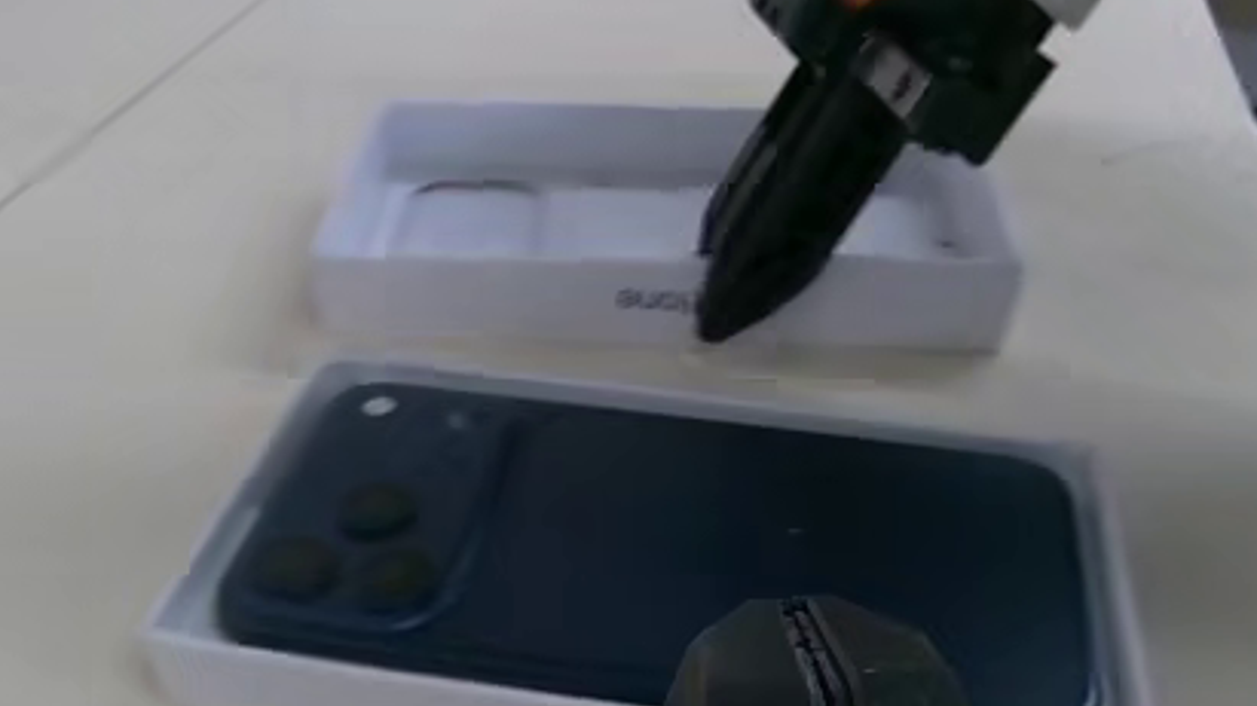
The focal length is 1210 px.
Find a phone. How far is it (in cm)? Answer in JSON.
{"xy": [484, 539], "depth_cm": 22.8}
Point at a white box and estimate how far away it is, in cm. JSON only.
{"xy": [316, 695], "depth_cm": 21.1}
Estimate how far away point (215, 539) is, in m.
0.230
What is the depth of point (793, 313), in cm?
31.0
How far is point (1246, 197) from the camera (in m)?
0.404
